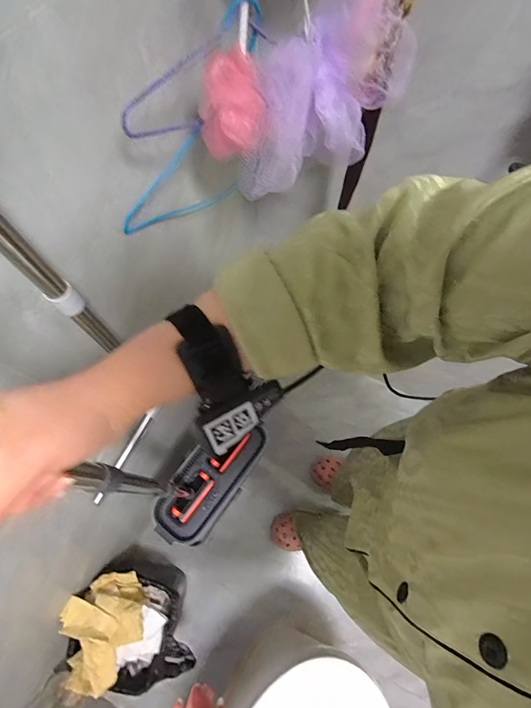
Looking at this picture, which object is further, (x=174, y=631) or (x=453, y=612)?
(x=174, y=631)

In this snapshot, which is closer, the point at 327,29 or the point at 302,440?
the point at 327,29

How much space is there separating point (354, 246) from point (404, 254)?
3.4 centimetres

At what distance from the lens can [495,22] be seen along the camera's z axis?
412 mm

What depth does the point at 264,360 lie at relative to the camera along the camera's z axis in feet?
0.761

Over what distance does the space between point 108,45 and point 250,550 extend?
1297 millimetres

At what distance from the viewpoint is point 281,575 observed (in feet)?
3.719

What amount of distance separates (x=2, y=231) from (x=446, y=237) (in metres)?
0.311

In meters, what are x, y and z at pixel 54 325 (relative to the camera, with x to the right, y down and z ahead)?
(-0.243, -0.033, 0.389)

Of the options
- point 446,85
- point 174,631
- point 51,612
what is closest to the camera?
point 446,85

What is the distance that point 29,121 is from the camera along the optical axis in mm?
267

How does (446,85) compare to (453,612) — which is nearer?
(453,612)

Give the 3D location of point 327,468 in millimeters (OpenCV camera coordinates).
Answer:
(228, 420, 1237)

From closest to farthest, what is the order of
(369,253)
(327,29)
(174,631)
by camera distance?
(369,253) → (327,29) → (174,631)

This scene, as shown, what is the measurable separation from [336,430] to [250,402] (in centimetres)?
117.1

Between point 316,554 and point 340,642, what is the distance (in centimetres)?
54.6

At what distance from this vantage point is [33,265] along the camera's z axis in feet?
0.966

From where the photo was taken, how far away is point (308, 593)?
1.092 meters

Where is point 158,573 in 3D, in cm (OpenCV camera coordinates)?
(-35.6, 73.4, 112.9)

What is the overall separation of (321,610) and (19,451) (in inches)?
47.82

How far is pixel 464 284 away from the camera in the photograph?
7.67 inches

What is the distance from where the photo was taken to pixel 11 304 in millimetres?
322

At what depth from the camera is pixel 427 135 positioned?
0.518 m
